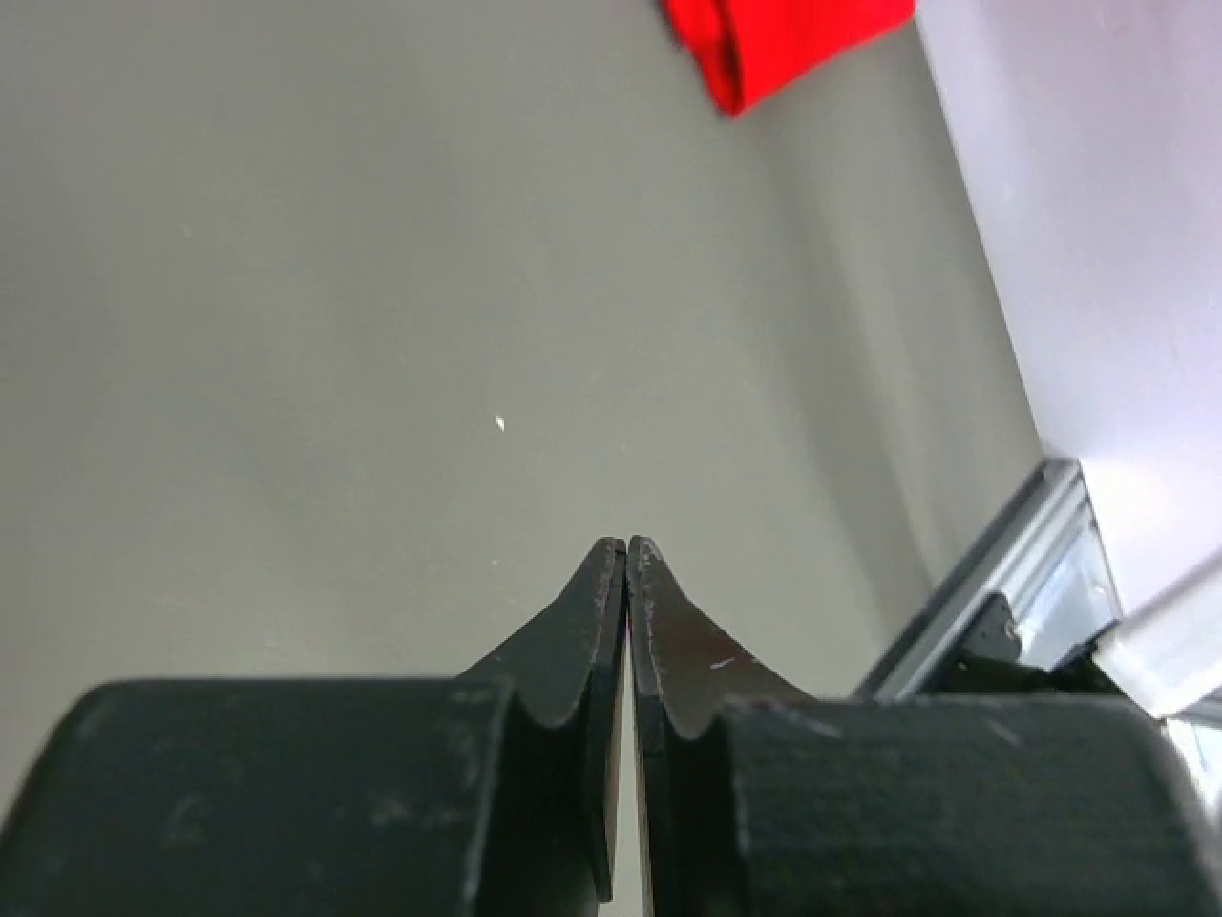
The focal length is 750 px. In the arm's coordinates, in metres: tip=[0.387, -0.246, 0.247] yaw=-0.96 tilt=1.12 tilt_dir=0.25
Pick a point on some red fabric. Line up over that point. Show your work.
Red fabric: at (753, 46)
Going straight down, the gripper lands at: (338, 558)
Offset right in the picture ≈ 0.219 m
Offset up in the picture ≈ 0.312 m
Picture right, in the arm's axes = (cos(yaw), sin(yaw)) = (cos(-0.96), sin(-0.96)) = (0.574, -0.819)
Picture up, in the arm's axes = (-sin(yaw), cos(yaw)) = (0.819, 0.574)
Move = offset right · picture right + offset up · picture up = 0.219 · (0.574, -0.819) + 0.312 · (0.819, 0.574) = (0.381, 0.000) m
Goal = tip + move = (0.387, -0.246) + (0.381, 0.000) = (0.768, -0.246) m
Distance to move = √(0.381² + 0.000²) = 0.381 m
Lined up already (within 0.02 m)? 0.381 ≥ 0.02, so no
